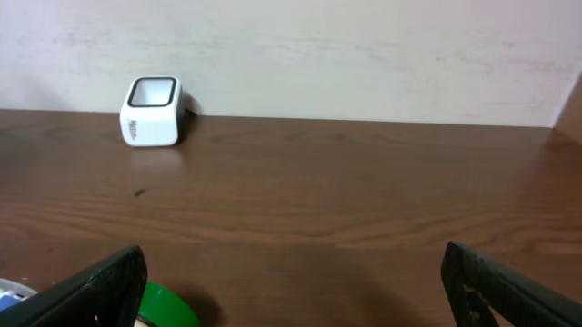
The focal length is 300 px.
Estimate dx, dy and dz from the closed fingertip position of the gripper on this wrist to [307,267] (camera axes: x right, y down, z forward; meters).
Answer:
(0.020, 0.071, 0.201)

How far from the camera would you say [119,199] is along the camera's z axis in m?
0.38

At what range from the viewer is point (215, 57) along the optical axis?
55.1 cm

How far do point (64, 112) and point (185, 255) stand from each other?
20.04 inches

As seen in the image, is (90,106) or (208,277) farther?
(90,106)

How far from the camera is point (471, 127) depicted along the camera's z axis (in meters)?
0.61

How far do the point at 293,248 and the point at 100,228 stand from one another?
0.22 meters

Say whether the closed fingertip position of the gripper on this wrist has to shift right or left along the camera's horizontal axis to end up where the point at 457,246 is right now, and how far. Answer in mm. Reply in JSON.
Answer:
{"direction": "right", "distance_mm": 51}

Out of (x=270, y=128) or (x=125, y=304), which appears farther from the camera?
(x=270, y=128)

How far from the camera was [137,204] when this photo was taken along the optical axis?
0.37 meters

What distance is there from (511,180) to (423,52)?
26.4cm

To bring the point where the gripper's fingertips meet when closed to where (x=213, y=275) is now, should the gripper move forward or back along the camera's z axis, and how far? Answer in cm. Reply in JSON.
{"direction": "forward", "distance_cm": 18.9}

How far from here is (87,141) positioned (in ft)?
1.66

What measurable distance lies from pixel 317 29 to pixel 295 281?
1.398ft

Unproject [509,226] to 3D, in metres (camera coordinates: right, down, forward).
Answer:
(0.269, 0.078, 0.355)

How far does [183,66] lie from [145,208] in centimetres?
31.2

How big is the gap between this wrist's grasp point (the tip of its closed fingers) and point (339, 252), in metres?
0.23

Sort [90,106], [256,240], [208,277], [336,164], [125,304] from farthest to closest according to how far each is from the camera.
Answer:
[90,106]
[336,164]
[256,240]
[208,277]
[125,304]

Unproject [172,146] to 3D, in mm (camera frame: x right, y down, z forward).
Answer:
(-195, -26, 496)

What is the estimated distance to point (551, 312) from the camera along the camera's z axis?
0.06 metres

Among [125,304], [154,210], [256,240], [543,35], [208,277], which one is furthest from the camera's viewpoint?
[543,35]

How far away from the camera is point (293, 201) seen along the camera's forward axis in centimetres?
38.5

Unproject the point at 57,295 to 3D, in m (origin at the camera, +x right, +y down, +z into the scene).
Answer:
(-0.050, 0.029, 0.064)

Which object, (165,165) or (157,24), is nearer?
(165,165)

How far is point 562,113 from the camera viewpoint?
591mm

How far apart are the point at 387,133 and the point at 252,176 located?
0.942 ft

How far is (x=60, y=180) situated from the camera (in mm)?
405
